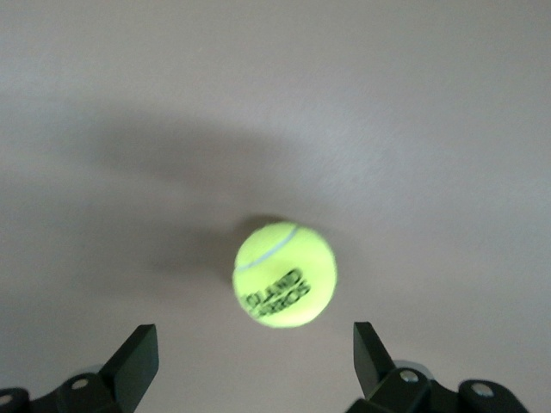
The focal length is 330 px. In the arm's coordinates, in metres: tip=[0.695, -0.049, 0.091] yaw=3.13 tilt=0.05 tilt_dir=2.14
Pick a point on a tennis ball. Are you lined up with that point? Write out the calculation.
Tennis ball: pixel (286, 266)
Going straight down, the gripper lands at: (257, 299)
Offset right in the picture ≈ 0.017 m
Offset up in the picture ≈ 0.020 m
Picture right, in the arm's axes = (cos(yaw), sin(yaw)) = (cos(3.13), sin(3.13)) = (-1.000, 0.012)
Picture up, in the arm's axes = (-sin(yaw), cos(yaw)) = (-0.012, -1.000)
Move = offset right · picture right + offset up · picture up = 0.017 · (-1.000, 0.012) + 0.020 · (-0.012, -1.000) = (-0.017, -0.020) m
Target = tip + move = (0.695, -0.049) + (-0.017, -0.020) = (0.678, -0.069) m
Distance to move = √((-0.017)² + (-0.020)²) = 0.026 m
Lined up (within 0.02 m)? 0.026 ≥ 0.02, so no
